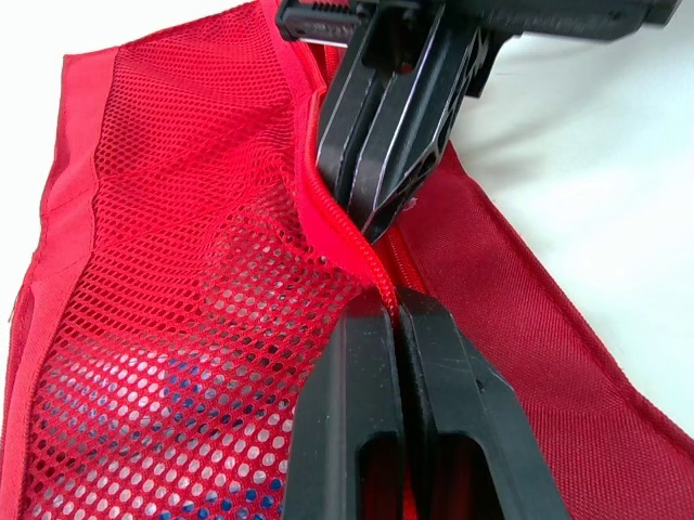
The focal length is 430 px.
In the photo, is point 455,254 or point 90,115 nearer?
point 455,254

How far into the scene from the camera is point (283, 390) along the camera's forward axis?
11.0cm

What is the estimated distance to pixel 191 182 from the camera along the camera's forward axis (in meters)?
0.173

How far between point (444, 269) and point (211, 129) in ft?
0.380

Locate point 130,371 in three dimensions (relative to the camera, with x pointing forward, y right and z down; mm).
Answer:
(125, -64, 33)

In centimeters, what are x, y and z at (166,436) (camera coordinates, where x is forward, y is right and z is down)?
(11.3, -4.9, 4.7)

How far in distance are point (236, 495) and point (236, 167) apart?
0.118 meters

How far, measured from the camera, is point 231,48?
8.37 inches

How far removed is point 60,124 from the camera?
22.2cm

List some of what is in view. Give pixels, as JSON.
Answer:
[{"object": "mesh panel", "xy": [185, 272]}]

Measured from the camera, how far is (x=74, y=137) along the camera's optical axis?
0.695ft

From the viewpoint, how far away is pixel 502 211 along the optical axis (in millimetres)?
145

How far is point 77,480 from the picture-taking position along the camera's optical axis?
113 millimetres

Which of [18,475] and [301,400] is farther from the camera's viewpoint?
[18,475]

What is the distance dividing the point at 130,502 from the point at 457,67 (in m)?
0.136

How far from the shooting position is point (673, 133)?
15.0 cm

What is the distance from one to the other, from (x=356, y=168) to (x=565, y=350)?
80mm

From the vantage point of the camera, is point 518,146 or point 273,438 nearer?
point 273,438
